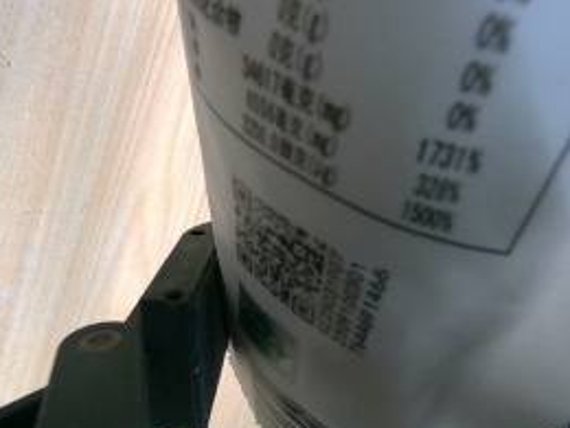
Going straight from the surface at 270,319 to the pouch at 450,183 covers 1.4 inches.
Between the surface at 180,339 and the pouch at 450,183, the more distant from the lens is the surface at 180,339.
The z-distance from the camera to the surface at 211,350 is 3.3 inches.
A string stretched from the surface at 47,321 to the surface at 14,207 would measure 2.2 inches.
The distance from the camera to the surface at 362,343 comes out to 2.4 inches.
